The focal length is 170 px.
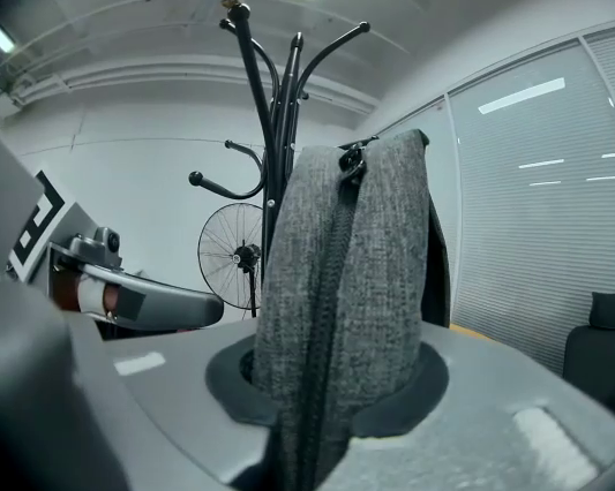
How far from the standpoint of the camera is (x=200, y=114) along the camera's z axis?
147.3cm

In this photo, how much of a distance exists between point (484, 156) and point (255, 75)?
126.1 cm

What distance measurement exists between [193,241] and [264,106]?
1.879 metres

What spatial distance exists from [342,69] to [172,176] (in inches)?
91.60

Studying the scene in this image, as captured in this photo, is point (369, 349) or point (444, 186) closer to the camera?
point (369, 349)

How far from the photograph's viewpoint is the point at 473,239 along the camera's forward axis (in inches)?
31.06

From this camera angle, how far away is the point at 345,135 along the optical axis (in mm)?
1846

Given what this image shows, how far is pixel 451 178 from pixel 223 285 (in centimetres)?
176.6

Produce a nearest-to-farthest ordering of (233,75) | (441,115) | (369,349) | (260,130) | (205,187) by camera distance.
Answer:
1. (369,349)
2. (205,187)
3. (441,115)
4. (233,75)
5. (260,130)

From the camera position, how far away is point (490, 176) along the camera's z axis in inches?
24.86

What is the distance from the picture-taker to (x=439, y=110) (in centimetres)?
85.4

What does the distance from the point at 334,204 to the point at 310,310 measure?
1.75 inches

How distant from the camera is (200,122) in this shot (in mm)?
1494

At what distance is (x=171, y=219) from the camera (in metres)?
1.592

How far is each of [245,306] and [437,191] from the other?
5.399ft

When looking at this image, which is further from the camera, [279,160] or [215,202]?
[215,202]

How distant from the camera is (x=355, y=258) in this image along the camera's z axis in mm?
64

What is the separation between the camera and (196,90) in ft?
4.575

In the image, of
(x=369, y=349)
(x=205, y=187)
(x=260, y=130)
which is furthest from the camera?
(x=260, y=130)

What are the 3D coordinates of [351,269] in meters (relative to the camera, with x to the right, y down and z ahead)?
(0.016, 0.009, 0.063)

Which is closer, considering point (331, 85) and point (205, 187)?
point (205, 187)

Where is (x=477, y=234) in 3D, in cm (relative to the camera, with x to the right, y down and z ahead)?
(101.4, -3.8, 76.6)

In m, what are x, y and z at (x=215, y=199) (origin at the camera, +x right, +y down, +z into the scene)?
(-0.955, -0.445, 1.675)
